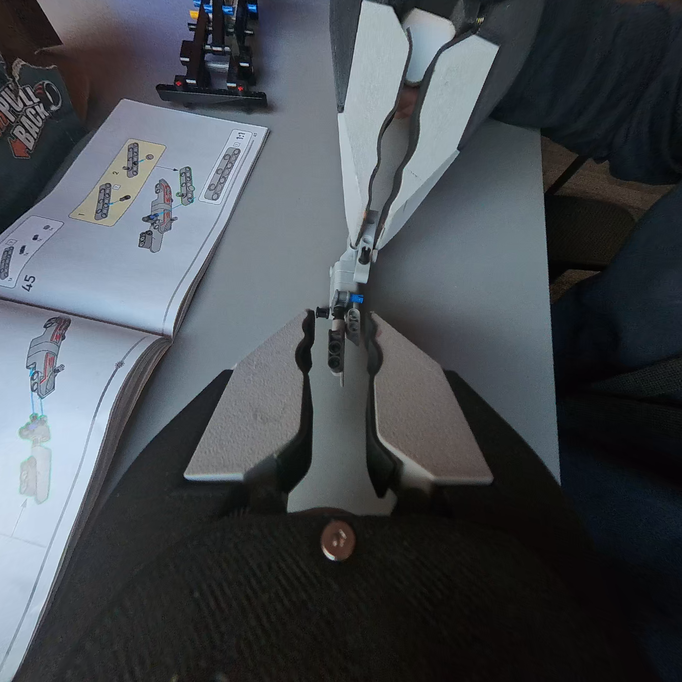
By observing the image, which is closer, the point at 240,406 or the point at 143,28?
the point at 240,406

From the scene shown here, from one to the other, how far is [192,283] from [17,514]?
0.138 meters

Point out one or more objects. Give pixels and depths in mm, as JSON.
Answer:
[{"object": "black lego chassis", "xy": [214, 74], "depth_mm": 263}, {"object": "grey table", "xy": [280, 236], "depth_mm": 209}, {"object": "open instruction booklet", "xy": [147, 221], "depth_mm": 203}]

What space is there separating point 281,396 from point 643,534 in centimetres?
20.6

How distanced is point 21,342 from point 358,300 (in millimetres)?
178

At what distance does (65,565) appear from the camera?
131 millimetres

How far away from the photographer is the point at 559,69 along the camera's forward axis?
0.755 feet

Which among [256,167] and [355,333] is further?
[256,167]

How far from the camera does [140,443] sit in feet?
0.510

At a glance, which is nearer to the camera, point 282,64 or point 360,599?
point 360,599

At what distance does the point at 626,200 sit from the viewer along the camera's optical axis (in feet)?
4.190

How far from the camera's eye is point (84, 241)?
190 millimetres

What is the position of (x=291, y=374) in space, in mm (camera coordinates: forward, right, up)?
(93, -16, -11)

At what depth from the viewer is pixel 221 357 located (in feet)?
0.575

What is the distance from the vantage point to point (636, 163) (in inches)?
10.69

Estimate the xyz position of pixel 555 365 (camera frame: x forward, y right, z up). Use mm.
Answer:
(233, 174, -20)

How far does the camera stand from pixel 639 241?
8.01 inches

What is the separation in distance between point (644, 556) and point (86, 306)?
0.340 metres
